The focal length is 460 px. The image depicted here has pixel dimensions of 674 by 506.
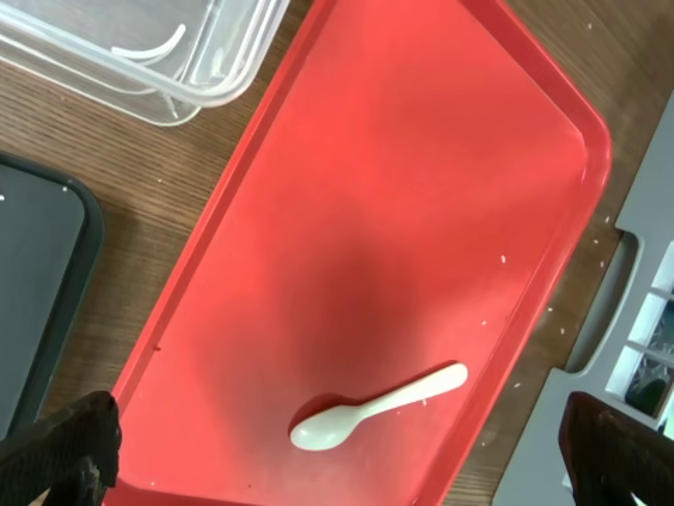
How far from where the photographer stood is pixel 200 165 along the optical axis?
26.1 centimetres

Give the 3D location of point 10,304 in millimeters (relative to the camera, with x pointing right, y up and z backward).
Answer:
(-168, -26, -234)

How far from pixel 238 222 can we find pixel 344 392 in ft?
0.504

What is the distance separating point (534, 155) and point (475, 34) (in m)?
0.111

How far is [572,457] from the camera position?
0.295ft

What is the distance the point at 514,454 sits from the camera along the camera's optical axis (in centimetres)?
45.4

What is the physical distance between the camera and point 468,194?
34.9 cm

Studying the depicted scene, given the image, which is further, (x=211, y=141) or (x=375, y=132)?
(x=375, y=132)

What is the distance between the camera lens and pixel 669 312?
0.390 metres

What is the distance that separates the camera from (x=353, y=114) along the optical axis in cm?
29.3

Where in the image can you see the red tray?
(385, 184)

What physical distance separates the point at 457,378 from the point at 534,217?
152 millimetres

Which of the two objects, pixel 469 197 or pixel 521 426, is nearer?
pixel 469 197

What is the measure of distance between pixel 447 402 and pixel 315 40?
0.995 ft

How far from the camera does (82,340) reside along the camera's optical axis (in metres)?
0.255

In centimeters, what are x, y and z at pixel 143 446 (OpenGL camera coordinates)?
(-12.0, -12.0, -28.3)

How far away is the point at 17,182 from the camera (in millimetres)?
224

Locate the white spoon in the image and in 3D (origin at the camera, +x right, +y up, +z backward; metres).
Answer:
[378,409], at (0.032, -0.122, -0.355)

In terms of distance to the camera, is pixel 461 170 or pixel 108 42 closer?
pixel 108 42
